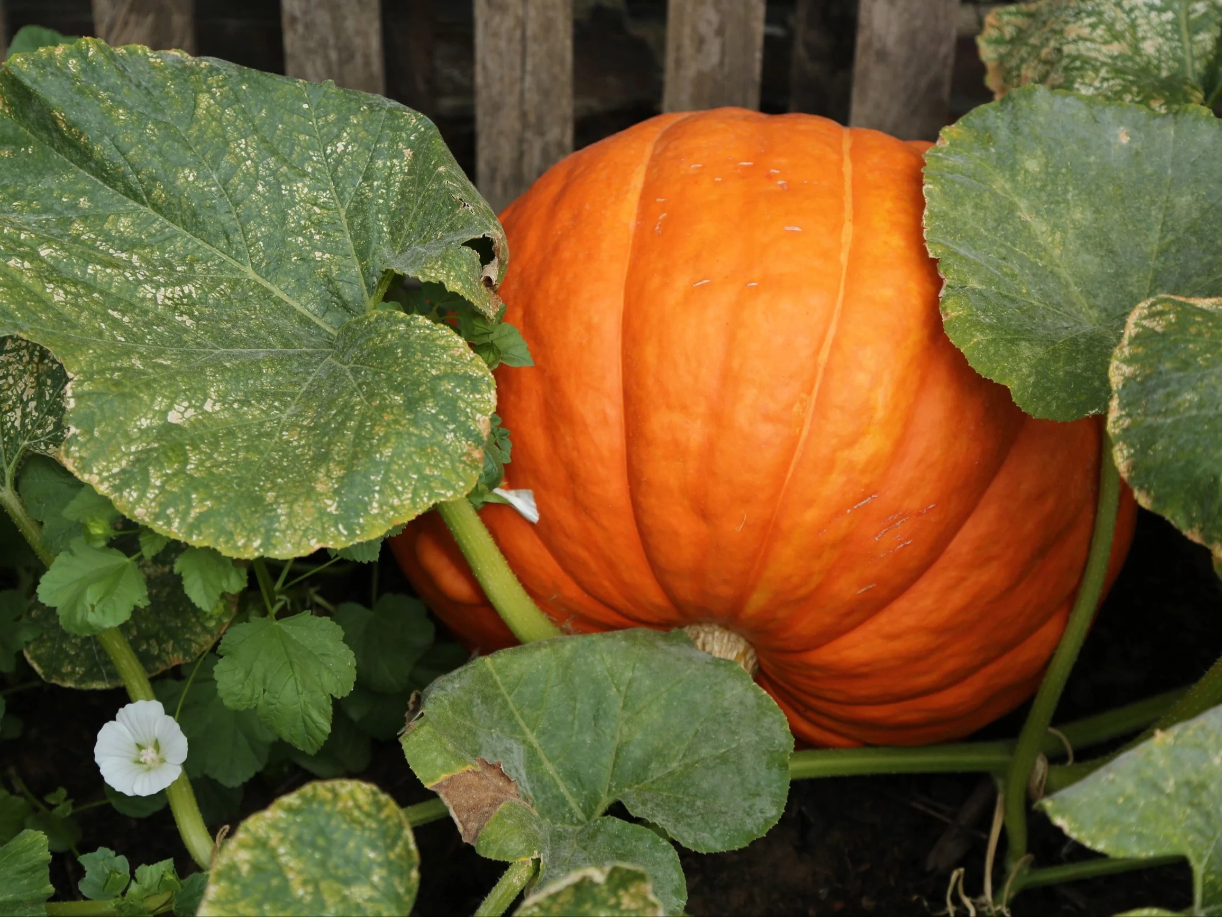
(1) Where along the depth axis is the orange pumpkin located at x=773, y=433, counting from the camera, in inches? A rough figure will do. Digits only.
Solution: 44
(2) How far does the pumpkin stem located at x=723, y=644 lie from the point of view of this shot, in inches? A rough figure will do. Digits only.
Solution: 48
(3) Say how far the white flower located at x=140, y=750 is from the pumpkin stem located at x=723, y=644. In inches, please. A rough figure will do. Digits only.
Solution: 15
(4) How far is the spot at x=549, y=362 from me, looking through this camera, in inches? A rough figure will do. Digits only.
Solution: 46
(5) Tell me the distance from the camera to the white flower located at x=140, y=750. In inches, please. A rough figure will do. Digits only.
Solution: 43
(6) is the camera less than 26 in away from the thick vine stem located at x=1063, y=653
Solution: no
(7) Looking at this photo, what's the depth of the spot at x=330, y=209, in inches? A rough figure will do. Digits only.
Solution: 44
